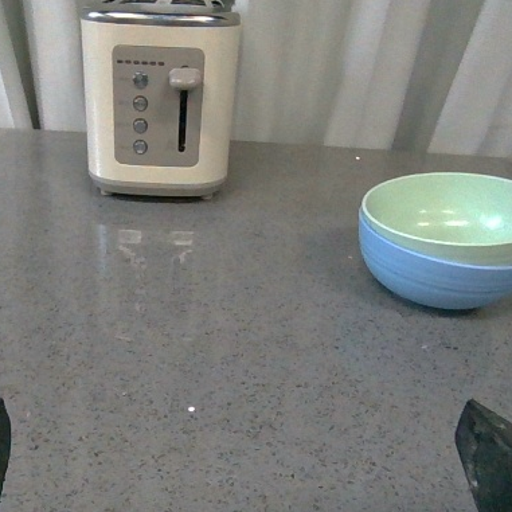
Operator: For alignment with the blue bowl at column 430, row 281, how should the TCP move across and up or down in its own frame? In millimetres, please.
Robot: 169 mm to the right, 104 mm down.
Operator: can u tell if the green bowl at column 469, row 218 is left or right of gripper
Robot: Right.
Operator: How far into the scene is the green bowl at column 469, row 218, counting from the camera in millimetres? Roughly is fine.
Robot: 456 mm.
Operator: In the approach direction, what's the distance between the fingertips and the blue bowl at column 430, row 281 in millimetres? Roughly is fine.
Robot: 257 mm.
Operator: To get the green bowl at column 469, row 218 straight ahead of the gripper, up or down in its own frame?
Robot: Down.
